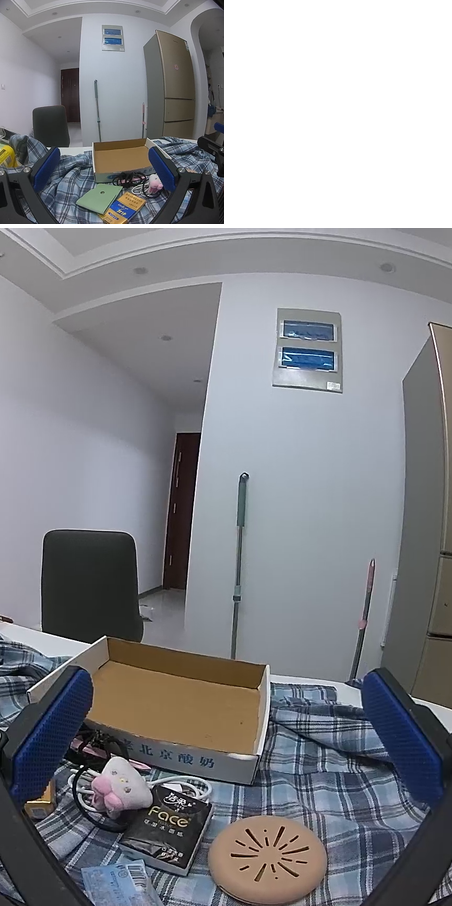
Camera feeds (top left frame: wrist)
Can you tell me whether the dark chair at <50, 126> or the folded green cloth at <99, 198> is closer to the camera? the folded green cloth
Which lies at a shorter distance from the camera: the small pink-and-white plush at <154, 183> or the gold fridge at <173, 86>? the small pink-and-white plush
Which object lies further away from the lens, the mop at <97, 110> or the blue plaid cloth at <73, 174>? the mop
